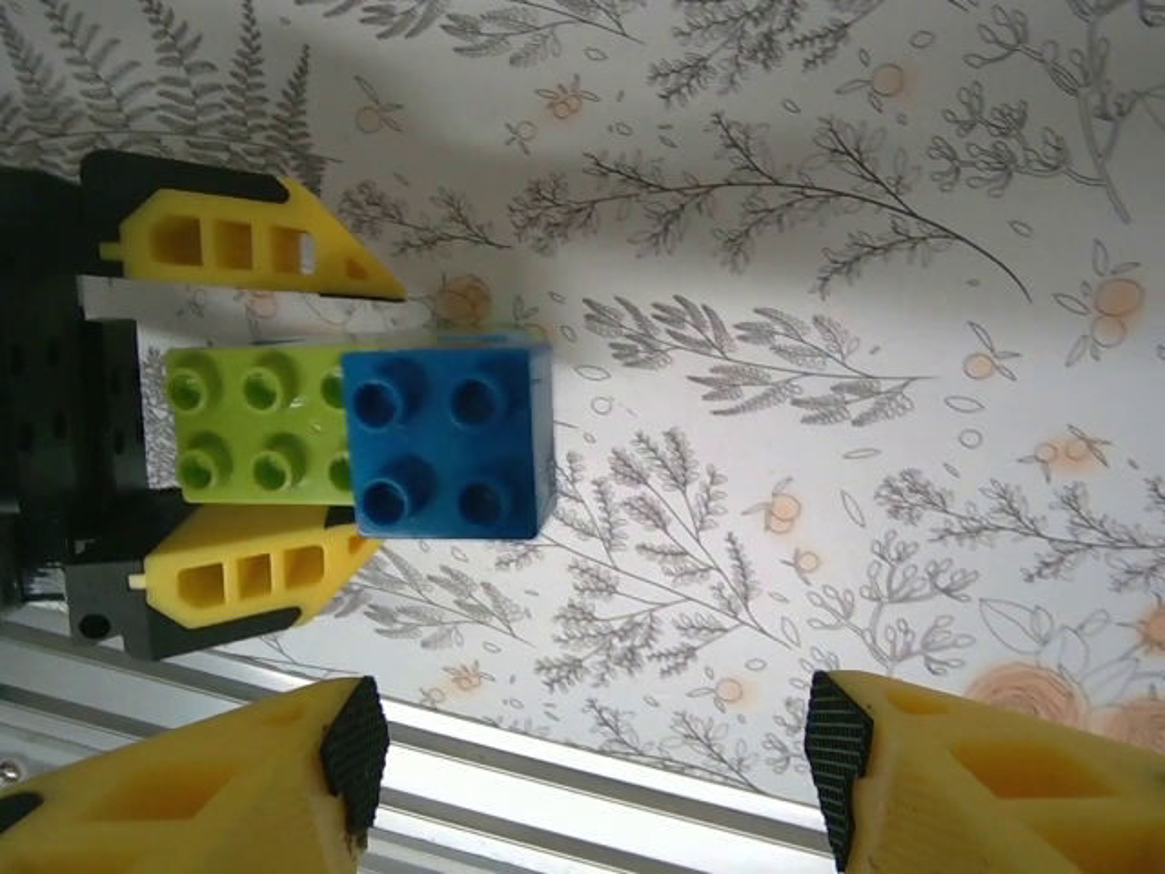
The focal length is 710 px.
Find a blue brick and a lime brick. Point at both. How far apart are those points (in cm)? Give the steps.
Blue brick: pixel (446, 437), depth ≈ 13.4 cm
Lime brick: pixel (255, 428), depth ≈ 14.6 cm
Difference in the image plane ≈ 4.2 cm
Depth difference = 14.6 - 13.4 = 1.2 cm
Distance = √(difference in the image plane² + depth difference²) = √(4.2² + 1.2²) = 4.4 cm
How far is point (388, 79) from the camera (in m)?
0.23
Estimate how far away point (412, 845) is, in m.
0.28
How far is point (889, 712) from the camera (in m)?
0.08
